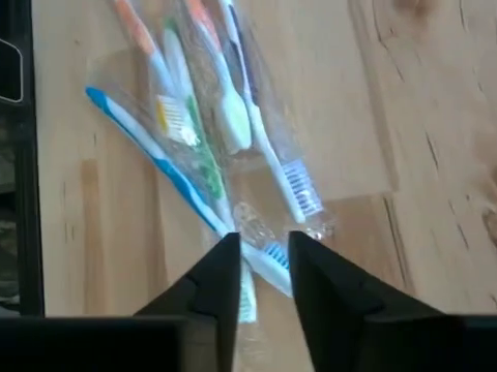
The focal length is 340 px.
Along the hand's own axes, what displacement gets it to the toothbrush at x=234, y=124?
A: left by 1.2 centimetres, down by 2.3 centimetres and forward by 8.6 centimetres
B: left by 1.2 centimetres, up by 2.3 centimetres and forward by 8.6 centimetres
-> B: left by 1.2 centimetres, up by 2.3 centimetres and forward by 8.6 centimetres
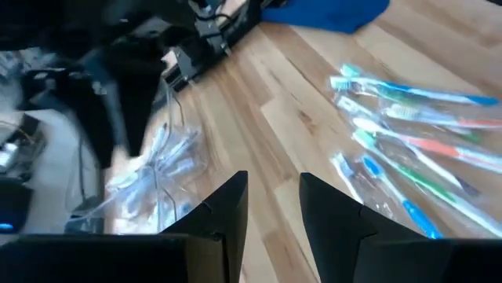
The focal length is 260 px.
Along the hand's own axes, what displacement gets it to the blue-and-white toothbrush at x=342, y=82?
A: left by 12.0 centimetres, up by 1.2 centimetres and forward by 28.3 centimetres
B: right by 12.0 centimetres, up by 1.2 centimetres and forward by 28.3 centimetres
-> B: right by 12.0 centimetres, up by 1.2 centimetres and forward by 28.3 centimetres
